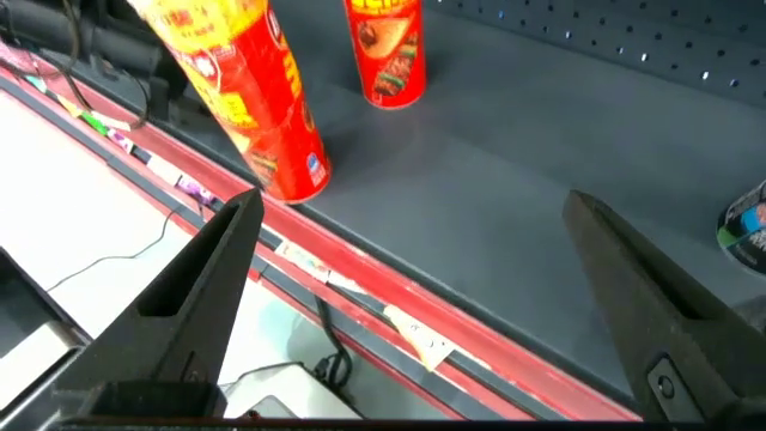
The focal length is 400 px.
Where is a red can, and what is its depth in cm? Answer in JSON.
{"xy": [384, 19], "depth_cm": 30.0}
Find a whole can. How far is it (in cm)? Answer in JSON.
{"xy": [222, 35], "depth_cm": 20.7}
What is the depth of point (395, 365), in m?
1.02
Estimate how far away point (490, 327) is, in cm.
28.2
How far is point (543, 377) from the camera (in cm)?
27.2
